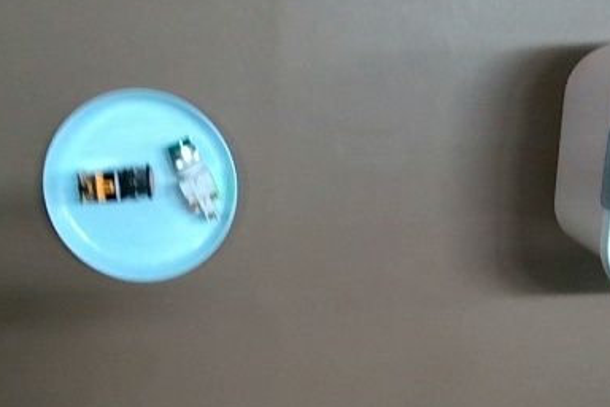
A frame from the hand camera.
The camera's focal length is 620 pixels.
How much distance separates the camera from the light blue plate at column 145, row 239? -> Along the camera's viewing axis, the light blue plate at column 145, row 239 is 613 mm out.
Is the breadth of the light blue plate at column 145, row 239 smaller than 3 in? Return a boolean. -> false
